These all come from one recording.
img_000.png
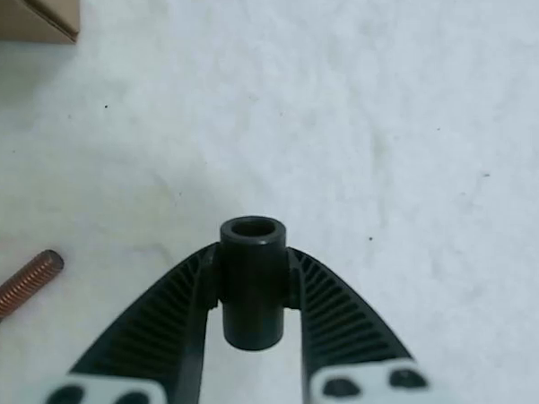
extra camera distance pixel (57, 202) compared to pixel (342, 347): 5.7 centimeters
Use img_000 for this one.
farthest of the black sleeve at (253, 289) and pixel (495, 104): pixel (495, 104)
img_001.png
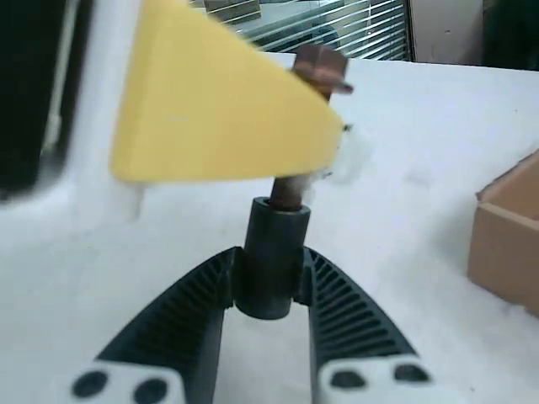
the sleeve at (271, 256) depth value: 12.1 centimeters
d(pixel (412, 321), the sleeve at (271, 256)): 7.7 centimeters
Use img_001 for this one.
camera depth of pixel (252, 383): 14.8 centimeters
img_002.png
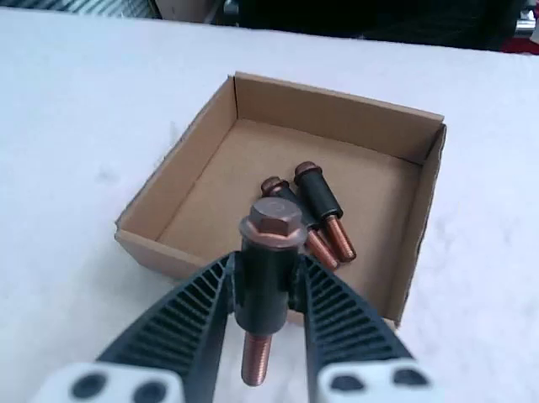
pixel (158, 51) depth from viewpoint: 37.7 centimeters
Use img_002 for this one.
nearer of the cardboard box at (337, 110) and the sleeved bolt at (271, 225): the sleeved bolt
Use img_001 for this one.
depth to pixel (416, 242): 19.8 centimeters
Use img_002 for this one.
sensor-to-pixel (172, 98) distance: 33.3 centimeters
